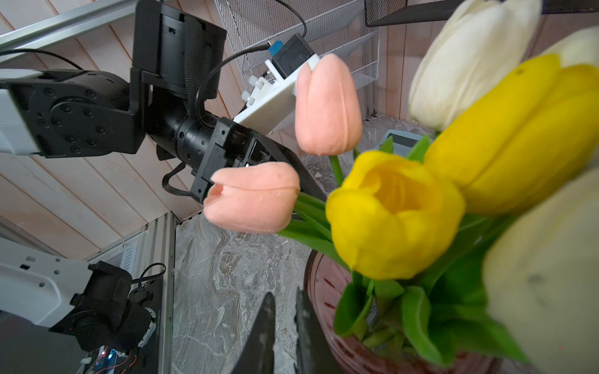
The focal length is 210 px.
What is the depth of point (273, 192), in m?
0.093
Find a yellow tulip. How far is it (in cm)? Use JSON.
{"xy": [518, 144], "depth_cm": 5.5}
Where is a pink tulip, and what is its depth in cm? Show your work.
Pixel: (252, 194)
Edges: (208, 191), (295, 200)
Span in pixels = sqrt((295 - 208)^2 + (200 - 191)^2) = 87 px
True span ≈ 3.9 cm
Distance = focal length * true span / span in pixels = 210 * 3.9 / 87 = 9.4 cm
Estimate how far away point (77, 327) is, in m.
0.265
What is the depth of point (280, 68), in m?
0.170
